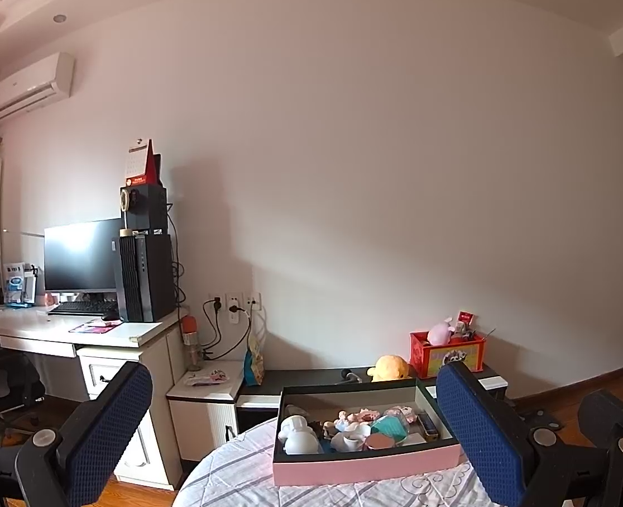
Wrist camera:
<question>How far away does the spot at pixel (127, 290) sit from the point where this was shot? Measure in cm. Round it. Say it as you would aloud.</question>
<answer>one hundred twenty-five centimetres</answer>
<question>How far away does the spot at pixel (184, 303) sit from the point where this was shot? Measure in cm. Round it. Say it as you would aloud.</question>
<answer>one hundred fifty-nine centimetres</answer>
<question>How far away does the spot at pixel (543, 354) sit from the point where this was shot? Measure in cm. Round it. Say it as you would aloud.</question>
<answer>one hundred sixty centimetres</answer>
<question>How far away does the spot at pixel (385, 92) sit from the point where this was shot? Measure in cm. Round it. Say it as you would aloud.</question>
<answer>one hundred fifty-seven centimetres</answer>
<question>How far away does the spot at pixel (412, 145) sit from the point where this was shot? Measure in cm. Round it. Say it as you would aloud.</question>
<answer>one hundred fifty-eight centimetres</answer>
